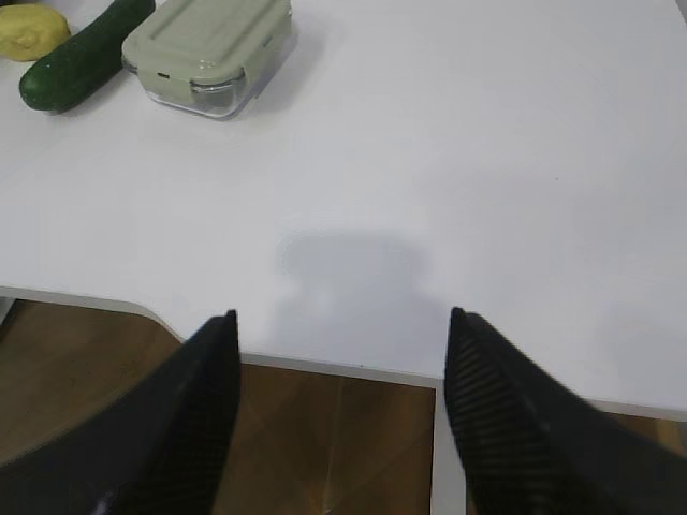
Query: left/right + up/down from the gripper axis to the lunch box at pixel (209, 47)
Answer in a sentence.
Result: Move the gripper 9.3 cm to the left and 3.9 cm up.
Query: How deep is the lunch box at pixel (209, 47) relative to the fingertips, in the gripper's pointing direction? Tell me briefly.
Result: 32.7 cm in the pointing direction.
